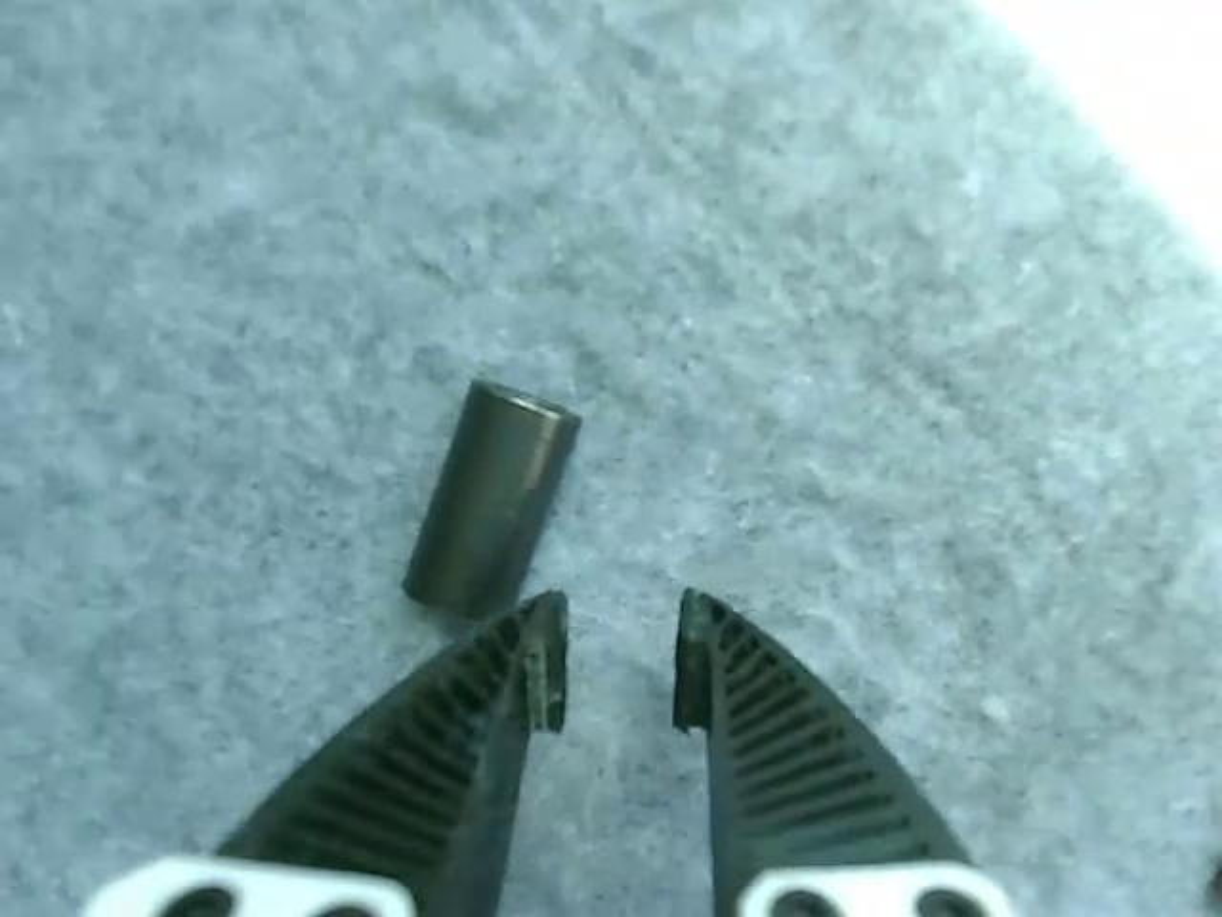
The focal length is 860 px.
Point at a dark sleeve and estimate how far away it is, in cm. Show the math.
Location: (493, 497)
Edge pixels: (453, 614), (528, 396)
Size in the image = √((528 − 453)² + (614 − 396)²) = 231 px
True size ≈ 3.5 cm
Distance from the camera = focal length × true size ÷ size in the image = 860 × 3.5 ÷ 231 = 13.0 cm
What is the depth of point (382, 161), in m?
0.134
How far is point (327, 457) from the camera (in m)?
0.140
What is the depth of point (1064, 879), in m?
0.143
